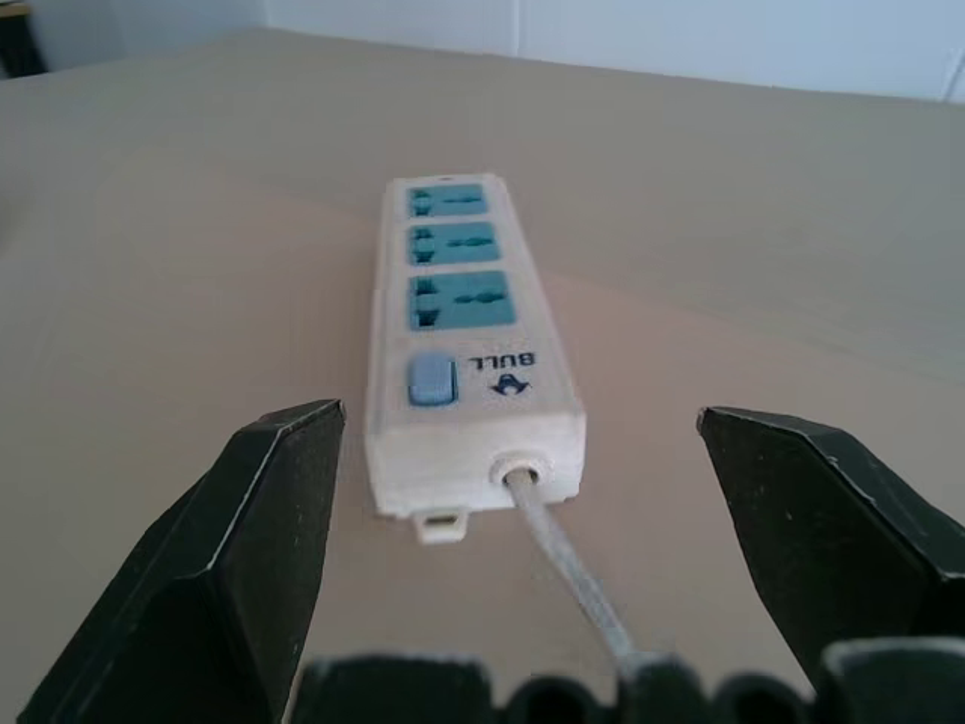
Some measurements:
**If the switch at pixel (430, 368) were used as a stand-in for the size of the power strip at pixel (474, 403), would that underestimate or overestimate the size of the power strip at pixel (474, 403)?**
underestimate

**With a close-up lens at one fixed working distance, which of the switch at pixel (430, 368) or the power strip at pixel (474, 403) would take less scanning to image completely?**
the switch

